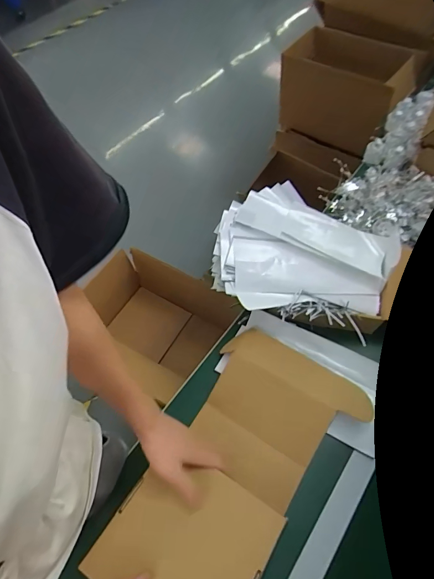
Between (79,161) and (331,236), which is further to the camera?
(331,236)

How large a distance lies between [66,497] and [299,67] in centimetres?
134.6

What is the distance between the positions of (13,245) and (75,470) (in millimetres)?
324

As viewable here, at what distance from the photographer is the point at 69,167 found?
319mm

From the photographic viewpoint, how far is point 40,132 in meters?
0.29

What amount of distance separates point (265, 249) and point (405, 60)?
2.898 ft

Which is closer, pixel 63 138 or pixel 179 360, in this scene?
pixel 63 138

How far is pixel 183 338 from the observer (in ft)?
3.56

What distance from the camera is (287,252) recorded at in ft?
2.25

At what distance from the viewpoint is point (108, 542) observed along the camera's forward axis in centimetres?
47.6

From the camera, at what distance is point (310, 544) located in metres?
0.55

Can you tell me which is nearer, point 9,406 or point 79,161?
point 9,406

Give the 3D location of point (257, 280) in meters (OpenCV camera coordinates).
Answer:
(0.074, -0.017, 0.663)

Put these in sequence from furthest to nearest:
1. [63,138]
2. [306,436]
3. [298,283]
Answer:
[298,283] → [306,436] → [63,138]

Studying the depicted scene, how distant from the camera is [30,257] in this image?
236 mm

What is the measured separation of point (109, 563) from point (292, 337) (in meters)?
0.44

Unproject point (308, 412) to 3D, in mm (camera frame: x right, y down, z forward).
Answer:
(152, 204, 606)

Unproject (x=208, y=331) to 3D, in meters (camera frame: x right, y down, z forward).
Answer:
(-0.025, 0.120, 1.050)

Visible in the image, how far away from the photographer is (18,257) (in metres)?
0.23

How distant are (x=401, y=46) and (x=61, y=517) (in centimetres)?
134.7

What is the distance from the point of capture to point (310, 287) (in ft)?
2.19

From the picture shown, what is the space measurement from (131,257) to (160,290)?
13.5 cm

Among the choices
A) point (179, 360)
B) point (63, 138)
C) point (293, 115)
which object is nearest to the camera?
point (63, 138)
